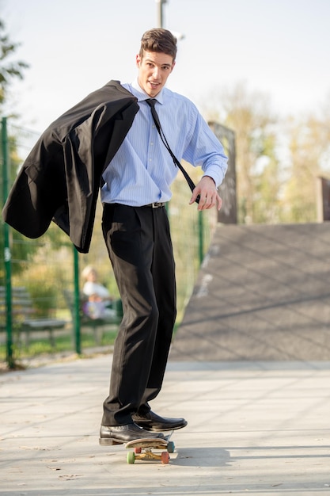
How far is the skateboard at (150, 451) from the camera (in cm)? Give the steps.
Edge pixels: (126, 455), (174, 448)
Real size ~ 22.1 cm
Apparent size = sqrt((174 - 126)**2 + (455 - 448)**2) = 49 px
Focal length ~ 820 px
Depth = focal length * real size / apparent size = 820 * 22.1 / 49 = 369.8 cm
